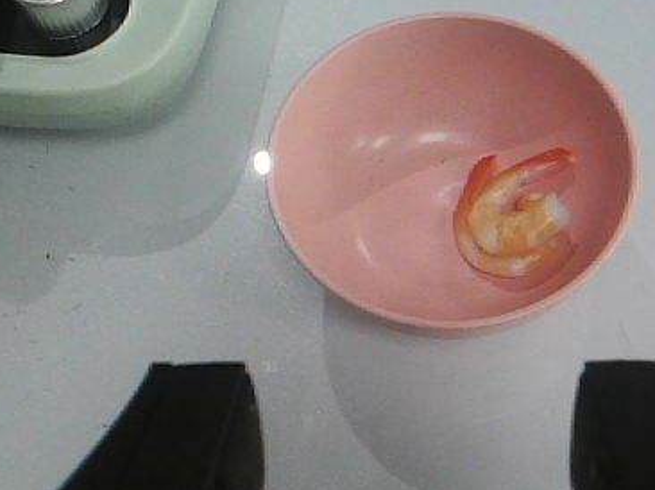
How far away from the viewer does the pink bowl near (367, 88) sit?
approx. 355 mm
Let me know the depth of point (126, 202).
approx. 392 mm
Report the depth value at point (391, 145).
approx. 371 mm
